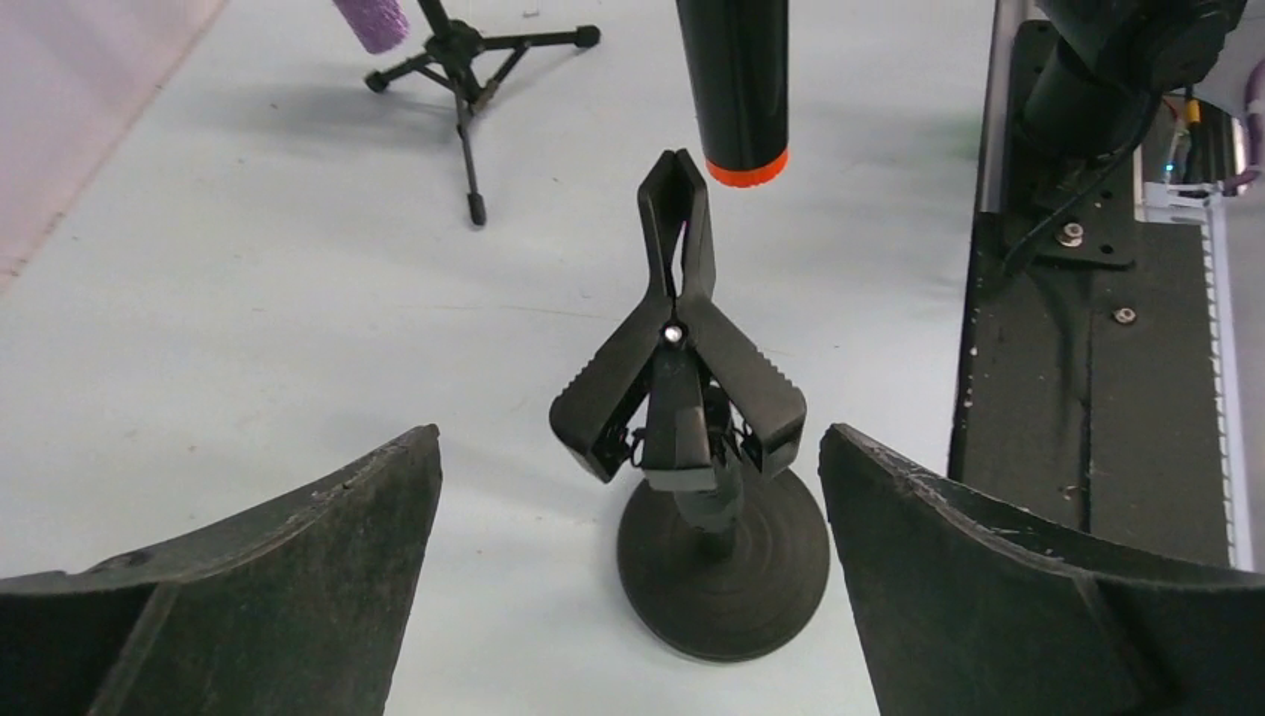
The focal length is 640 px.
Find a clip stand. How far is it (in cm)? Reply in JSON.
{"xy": [722, 551], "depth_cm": 33.4}
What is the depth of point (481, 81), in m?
0.53
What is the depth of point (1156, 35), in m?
0.29
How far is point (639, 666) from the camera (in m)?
0.32
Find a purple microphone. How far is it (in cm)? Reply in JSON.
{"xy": [379, 33], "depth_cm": 46.2}
